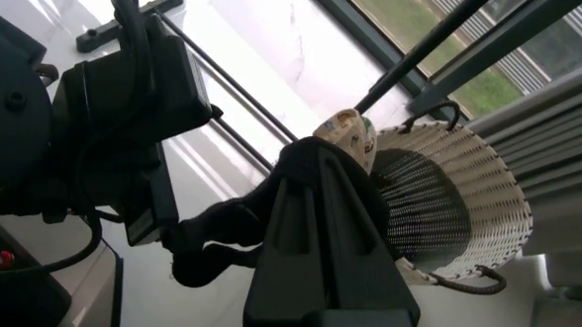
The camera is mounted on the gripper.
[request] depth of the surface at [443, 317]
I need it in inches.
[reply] about 41.4 inches
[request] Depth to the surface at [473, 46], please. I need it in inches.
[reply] about 45.6 inches
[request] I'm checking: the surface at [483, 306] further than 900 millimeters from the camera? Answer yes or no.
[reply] yes
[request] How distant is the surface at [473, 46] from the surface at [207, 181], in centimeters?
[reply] about 104.3 centimeters
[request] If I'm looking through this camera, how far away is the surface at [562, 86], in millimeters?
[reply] about 890 millimeters
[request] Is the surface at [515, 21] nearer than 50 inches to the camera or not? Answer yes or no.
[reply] yes
